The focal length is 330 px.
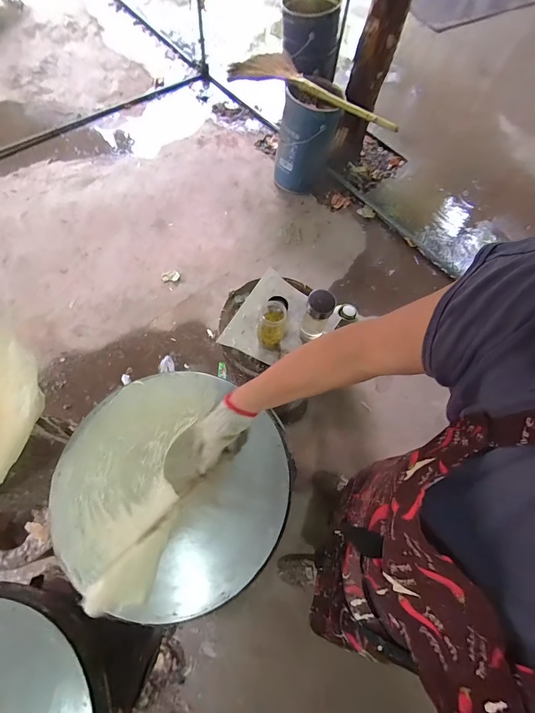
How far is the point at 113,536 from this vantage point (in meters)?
0.53

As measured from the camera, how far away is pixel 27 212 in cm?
187.1

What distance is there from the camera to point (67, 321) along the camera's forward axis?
1.56m

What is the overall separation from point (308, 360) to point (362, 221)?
1.82 m

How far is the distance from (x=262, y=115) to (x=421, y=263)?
5.284 feet

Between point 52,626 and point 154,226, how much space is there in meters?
1.80

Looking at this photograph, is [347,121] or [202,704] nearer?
[202,704]

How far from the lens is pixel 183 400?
2.064ft

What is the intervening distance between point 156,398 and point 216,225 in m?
1.48

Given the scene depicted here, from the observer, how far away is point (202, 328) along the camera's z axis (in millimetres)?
1628

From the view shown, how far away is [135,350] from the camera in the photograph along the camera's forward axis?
155.8cm

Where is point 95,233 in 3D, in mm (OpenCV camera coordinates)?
(-963, -689, 1864)

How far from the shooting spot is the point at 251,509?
0.57 metres

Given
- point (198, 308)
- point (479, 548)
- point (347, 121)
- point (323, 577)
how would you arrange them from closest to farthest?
1. point (479, 548)
2. point (323, 577)
3. point (198, 308)
4. point (347, 121)

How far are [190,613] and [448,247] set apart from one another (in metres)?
2.16

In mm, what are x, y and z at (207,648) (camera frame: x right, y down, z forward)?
(-206, 1000, 1142)

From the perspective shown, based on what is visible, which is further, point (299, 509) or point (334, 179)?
point (334, 179)

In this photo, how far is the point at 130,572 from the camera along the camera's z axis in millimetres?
495

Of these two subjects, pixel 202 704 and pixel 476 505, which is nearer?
pixel 476 505

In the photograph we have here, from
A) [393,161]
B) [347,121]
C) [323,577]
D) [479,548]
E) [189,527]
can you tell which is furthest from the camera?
[393,161]

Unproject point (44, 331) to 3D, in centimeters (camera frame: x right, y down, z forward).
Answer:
(-108.4, -12.0, 162.0)

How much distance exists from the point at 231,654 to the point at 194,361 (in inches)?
43.51

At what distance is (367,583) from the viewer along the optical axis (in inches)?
18.40
